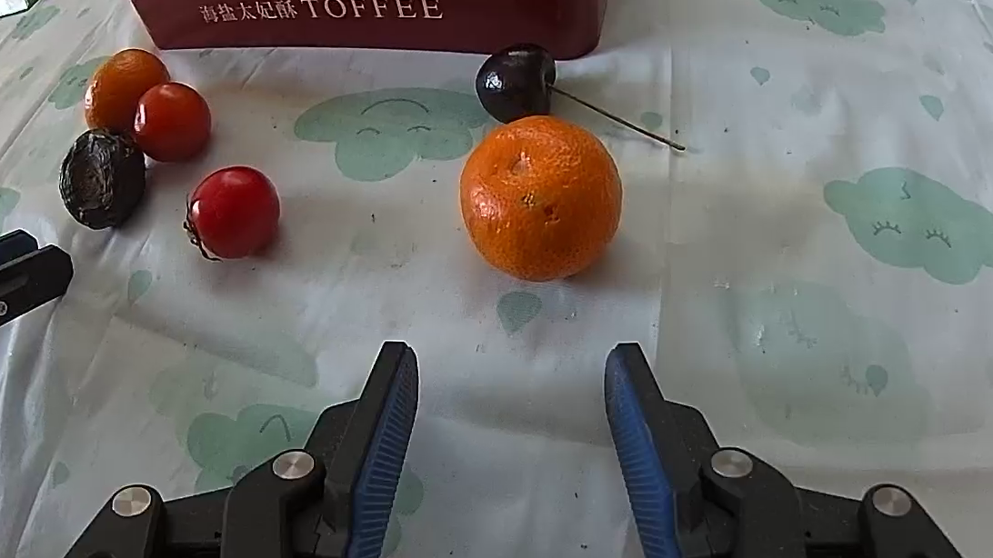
**Question:** If the robot picked up the dark wrinkled fruit at <101, 178>, would it need to carry it left or right to reach the mandarin at <540, 191>?
**Answer:** right

**Question:** Is the 1 inch finger gap too small to fit the mandarin at <540, 191>? Yes or no?
**Answer:** yes

